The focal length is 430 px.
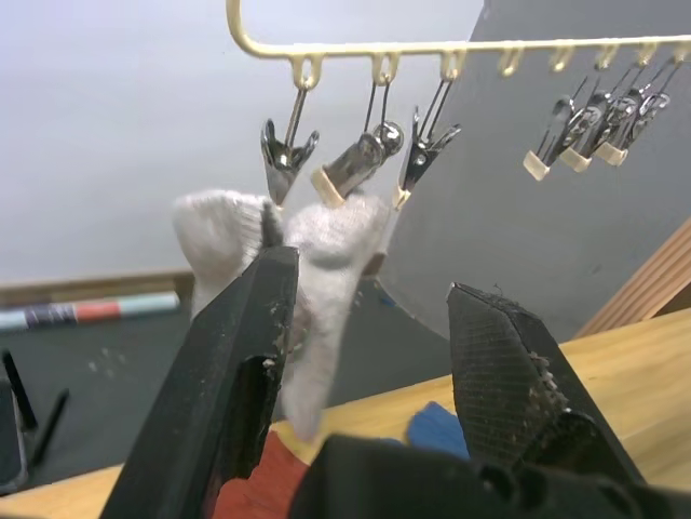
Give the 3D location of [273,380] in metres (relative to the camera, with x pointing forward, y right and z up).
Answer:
(0.064, -0.011, -0.018)

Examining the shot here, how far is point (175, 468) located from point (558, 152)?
0.846 feet

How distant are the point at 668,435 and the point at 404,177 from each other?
0.948ft

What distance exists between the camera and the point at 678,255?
48.7 centimetres

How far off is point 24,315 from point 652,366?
3.490 ft

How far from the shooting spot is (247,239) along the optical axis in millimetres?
154

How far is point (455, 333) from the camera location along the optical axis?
96mm

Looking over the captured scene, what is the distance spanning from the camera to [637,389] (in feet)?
1.123

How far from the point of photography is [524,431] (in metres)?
0.065

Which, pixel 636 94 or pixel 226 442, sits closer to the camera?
pixel 226 442

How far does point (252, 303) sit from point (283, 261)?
1.8cm

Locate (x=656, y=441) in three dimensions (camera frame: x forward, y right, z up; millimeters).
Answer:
(306, 230, -133)

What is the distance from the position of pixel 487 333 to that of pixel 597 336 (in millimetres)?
376

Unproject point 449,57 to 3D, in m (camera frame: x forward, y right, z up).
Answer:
(0.179, 0.045, 0.088)

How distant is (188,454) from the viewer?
0.050m

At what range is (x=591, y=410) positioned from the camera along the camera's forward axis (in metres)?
0.061

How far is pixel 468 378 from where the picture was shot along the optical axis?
8.5 centimetres

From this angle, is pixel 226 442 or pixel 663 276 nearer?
pixel 226 442

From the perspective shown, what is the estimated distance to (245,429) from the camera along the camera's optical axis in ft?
0.213

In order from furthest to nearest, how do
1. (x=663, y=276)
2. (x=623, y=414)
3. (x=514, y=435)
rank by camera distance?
(x=663, y=276) → (x=623, y=414) → (x=514, y=435)

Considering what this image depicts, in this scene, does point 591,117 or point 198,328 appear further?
point 591,117

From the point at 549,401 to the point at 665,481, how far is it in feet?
1.041

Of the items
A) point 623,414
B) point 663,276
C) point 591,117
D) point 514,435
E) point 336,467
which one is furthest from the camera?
point 663,276
